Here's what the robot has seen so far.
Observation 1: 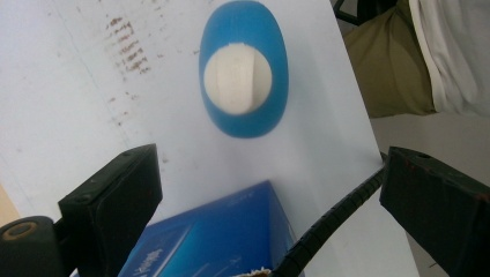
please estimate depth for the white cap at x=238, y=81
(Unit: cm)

11.3 cm

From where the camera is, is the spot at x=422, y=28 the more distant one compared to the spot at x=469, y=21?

yes

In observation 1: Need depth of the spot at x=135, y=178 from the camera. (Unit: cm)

7.8 cm

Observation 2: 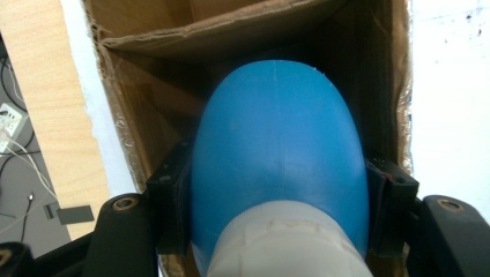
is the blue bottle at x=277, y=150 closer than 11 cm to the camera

yes

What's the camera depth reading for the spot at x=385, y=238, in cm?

7.7 cm

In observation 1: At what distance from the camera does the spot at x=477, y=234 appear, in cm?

6.0 cm

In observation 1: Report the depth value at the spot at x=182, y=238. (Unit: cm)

26.2 cm

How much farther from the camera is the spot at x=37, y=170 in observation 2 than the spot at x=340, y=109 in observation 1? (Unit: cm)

72.0 cm

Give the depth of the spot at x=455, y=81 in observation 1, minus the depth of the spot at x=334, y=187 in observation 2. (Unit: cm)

26.8 cm

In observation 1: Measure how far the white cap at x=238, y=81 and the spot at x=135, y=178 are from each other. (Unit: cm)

6.1 cm

